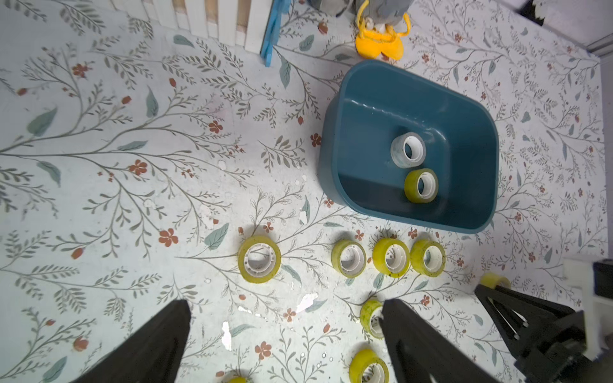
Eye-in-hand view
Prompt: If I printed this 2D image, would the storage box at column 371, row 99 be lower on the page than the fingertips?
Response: no

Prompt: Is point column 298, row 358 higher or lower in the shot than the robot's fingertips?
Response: lower

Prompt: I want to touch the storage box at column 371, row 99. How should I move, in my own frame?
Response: right by 11.4 cm / up by 5.8 cm / forward by 26.3 cm

